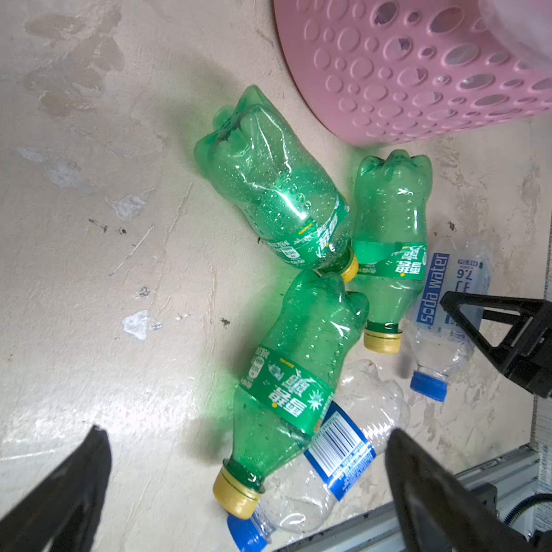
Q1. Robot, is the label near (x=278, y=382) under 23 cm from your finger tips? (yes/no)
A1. Yes.

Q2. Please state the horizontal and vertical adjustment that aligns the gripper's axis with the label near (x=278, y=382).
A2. Right by 2.1 cm, then down by 6.3 cm.

